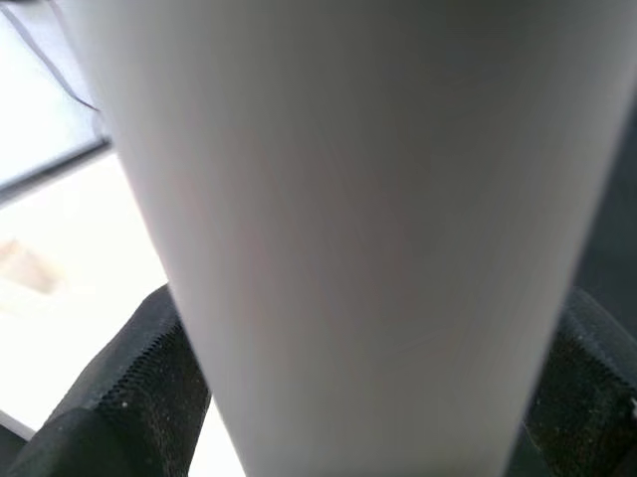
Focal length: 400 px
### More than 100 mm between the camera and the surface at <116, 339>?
no

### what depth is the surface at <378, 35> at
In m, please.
approximately 0.037 m

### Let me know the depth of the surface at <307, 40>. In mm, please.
approximately 37 mm

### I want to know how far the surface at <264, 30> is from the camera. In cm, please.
approximately 3.7 cm

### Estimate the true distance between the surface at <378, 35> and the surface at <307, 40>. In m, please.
approximately 0.007 m

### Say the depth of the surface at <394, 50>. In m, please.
approximately 0.037 m

